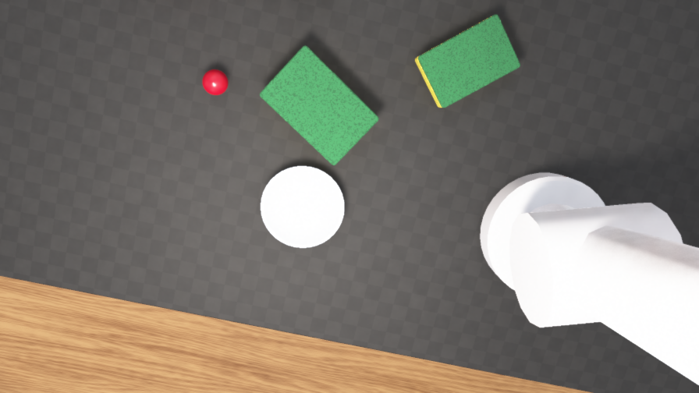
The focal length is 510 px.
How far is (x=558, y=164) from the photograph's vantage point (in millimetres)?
562

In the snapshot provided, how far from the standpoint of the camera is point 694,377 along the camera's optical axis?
0.935ft

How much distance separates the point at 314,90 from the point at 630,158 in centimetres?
35.7

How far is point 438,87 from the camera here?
1.698ft

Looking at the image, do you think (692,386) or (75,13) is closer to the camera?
(75,13)

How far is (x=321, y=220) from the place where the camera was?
0.558 meters

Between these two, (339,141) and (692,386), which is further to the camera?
(692,386)

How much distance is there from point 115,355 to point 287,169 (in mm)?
1016

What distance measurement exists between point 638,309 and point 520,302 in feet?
0.561

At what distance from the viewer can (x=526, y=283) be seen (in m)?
0.472

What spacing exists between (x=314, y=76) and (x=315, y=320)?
27.4 cm

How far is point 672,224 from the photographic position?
42.6cm

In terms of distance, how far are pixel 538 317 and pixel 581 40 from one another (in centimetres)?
29.6

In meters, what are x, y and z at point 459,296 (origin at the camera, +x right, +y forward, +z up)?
(0.127, 0.587, -0.115)

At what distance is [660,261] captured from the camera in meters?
0.328

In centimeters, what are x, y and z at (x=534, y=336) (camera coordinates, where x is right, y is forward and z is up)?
(21.7, 60.0, -16.5)

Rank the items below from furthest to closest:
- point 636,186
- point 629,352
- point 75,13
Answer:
1. point 629,352
2. point 636,186
3. point 75,13

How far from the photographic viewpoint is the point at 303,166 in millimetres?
533

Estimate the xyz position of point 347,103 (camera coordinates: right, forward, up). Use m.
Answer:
(-0.002, 0.507, 0.093)

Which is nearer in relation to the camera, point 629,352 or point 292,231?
point 292,231

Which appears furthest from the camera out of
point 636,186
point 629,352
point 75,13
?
point 629,352

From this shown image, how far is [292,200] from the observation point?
55.3cm

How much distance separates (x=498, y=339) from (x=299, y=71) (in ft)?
1.247
